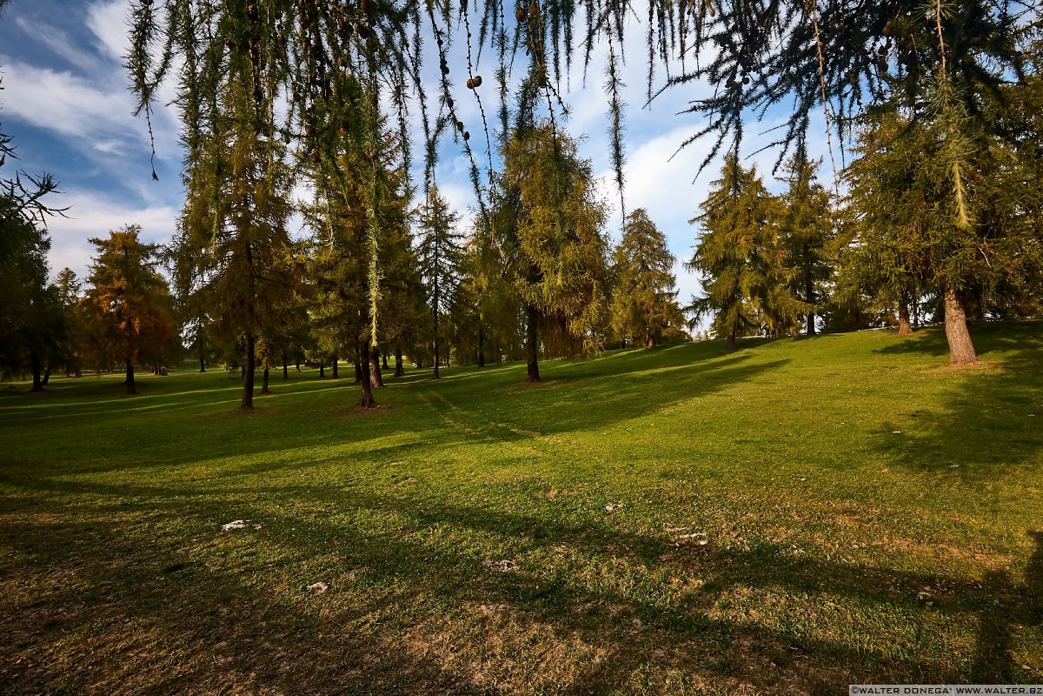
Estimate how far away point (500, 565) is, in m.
4.09
